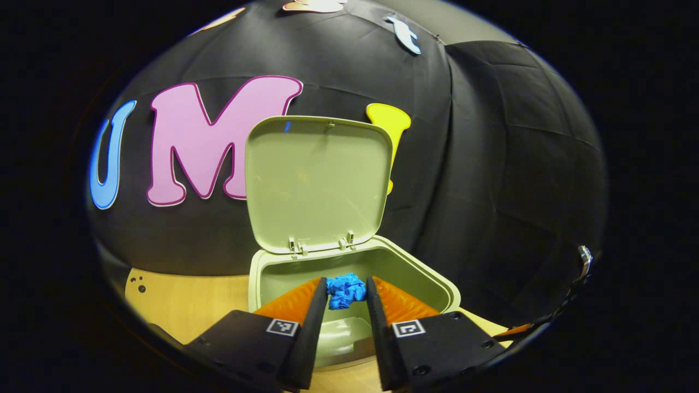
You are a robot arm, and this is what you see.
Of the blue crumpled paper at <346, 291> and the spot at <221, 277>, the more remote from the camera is the spot at <221, 277>.
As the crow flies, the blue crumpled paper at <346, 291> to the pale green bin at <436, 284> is 12.3 cm.
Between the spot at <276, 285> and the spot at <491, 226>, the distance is 77.2 cm.
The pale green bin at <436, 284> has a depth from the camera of 17.5 cm.
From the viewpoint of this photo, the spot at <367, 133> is 22.9 cm away.
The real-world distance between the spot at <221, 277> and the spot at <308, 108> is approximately 63.2 cm.
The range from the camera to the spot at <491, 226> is 56.5 cm.
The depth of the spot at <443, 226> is 71.7 cm.
